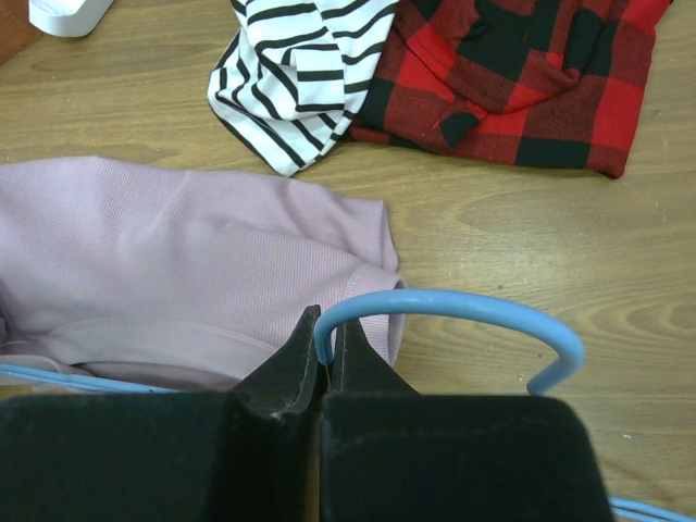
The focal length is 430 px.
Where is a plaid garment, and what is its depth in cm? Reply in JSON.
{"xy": [516, 82], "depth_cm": 25.1}
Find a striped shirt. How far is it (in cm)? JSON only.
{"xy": [290, 78], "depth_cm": 26.0}
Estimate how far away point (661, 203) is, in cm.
25.6
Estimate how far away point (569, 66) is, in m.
0.25
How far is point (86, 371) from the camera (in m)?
0.25
